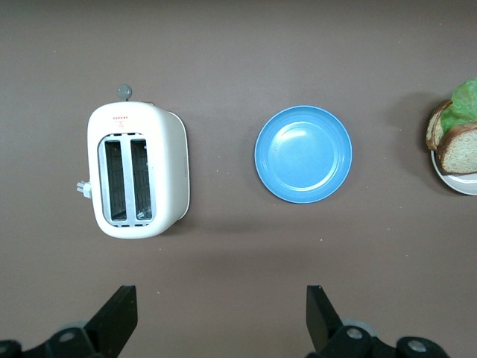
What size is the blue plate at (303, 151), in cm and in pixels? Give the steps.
Actual size ≈ 19.7 cm
Edge pixels: (303, 106), (303, 203)
Size in pixels = 203 − 106 = 97 px
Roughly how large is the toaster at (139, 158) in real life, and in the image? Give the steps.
Actual size ≈ 22.0 cm
Edge pixels: (125, 238), (149, 103)
Size in pixels = √((149 − 125)² + (238 − 103)²) = 137 px
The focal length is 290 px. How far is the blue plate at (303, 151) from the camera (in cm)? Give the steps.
Depth = focal length × actual size / size in pixels = 290 × 19.7 / 97 = 58.9 cm
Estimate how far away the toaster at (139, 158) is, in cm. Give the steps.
Depth = focal length × actual size / size in pixels = 290 × 22.0 / 137 = 46.6 cm
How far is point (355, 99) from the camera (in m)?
0.596
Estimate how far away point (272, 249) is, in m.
0.630
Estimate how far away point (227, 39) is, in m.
0.588
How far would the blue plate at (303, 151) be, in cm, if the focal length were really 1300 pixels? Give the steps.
Depth = focal length × actual size / size in pixels = 1300 × 19.7 / 97 = 264.0 cm
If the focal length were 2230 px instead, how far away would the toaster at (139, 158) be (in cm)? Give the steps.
Depth = focal length × actual size / size in pixels = 2230 × 22.0 / 137 = 358.1 cm
